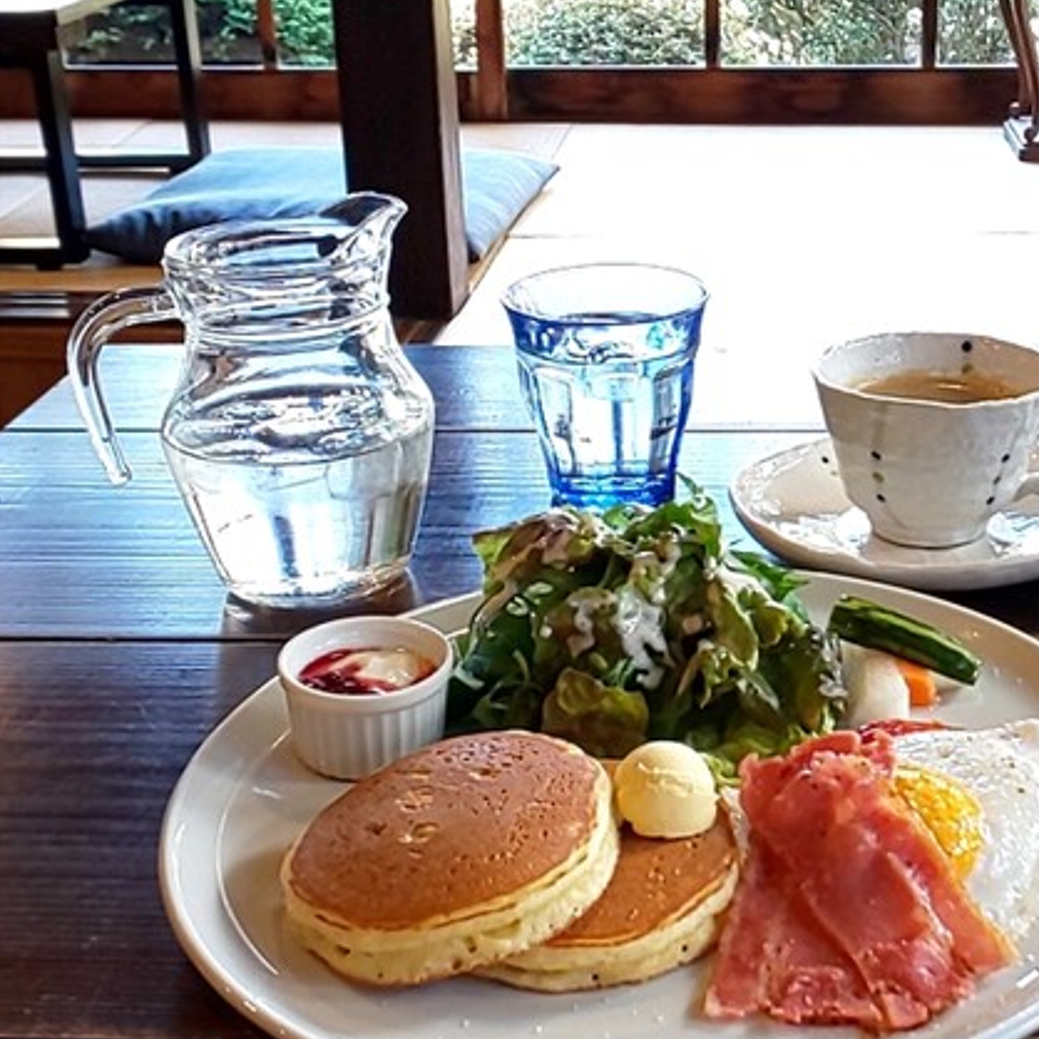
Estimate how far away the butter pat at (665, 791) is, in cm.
64.0
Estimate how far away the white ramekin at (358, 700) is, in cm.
73.3
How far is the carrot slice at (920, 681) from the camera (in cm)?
80.8
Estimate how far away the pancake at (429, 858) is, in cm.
59.9
